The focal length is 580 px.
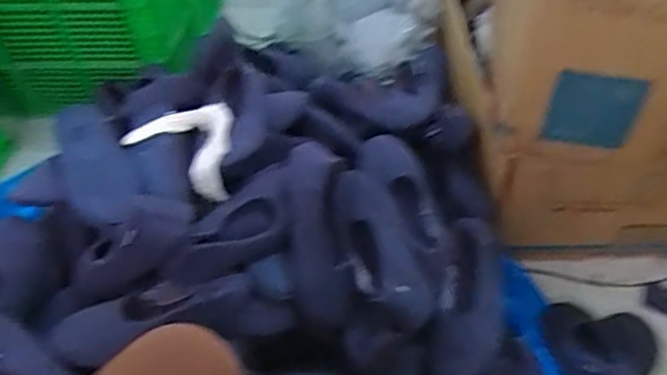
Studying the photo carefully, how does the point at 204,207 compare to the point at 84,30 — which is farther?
the point at 84,30

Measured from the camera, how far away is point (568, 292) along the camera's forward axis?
1022 millimetres

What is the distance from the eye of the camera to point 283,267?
82.2 centimetres

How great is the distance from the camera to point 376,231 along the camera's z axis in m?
0.828

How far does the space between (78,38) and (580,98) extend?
1.131 m

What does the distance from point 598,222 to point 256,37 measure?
102.0 centimetres

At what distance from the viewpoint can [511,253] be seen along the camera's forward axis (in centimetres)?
106.6

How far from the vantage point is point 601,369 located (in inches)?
30.91

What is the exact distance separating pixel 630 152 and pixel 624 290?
1.070 feet

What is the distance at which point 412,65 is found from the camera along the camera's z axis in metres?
1.221

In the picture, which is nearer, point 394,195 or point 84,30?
point 394,195

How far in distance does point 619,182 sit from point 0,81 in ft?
4.520

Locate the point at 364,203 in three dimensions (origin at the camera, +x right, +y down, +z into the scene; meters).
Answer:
(0.045, 0.024, 0.849)

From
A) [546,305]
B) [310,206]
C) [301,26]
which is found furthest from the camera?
[301,26]

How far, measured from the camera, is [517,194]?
3.082ft

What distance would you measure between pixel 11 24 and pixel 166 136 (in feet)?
2.297

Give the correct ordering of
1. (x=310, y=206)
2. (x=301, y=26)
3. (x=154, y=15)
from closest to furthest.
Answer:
(x=310, y=206) → (x=154, y=15) → (x=301, y=26)

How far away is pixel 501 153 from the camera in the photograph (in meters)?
0.866

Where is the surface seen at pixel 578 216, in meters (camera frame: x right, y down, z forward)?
(0.415, 0.050, 0.980)

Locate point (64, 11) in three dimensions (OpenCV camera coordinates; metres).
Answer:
(-0.609, -0.399, 1.310)

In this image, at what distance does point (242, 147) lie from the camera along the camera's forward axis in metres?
0.835

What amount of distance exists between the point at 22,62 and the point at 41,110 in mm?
150
